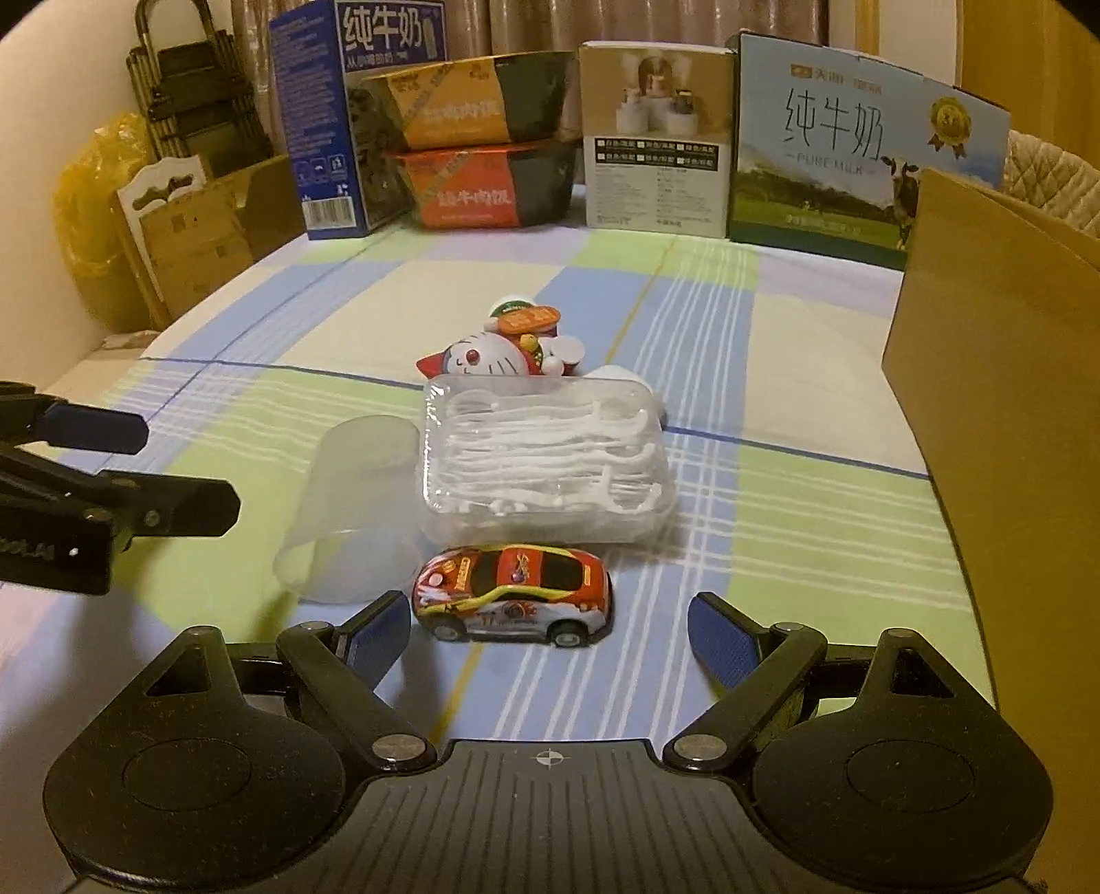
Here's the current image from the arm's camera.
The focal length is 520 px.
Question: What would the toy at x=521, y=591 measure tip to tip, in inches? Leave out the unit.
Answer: 2.5

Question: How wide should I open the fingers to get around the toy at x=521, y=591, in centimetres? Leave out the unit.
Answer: 2.9

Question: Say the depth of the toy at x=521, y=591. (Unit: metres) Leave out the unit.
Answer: 0.148

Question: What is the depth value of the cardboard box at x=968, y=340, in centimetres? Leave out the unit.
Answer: 15.4

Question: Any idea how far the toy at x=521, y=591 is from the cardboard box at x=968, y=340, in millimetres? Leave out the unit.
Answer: 201

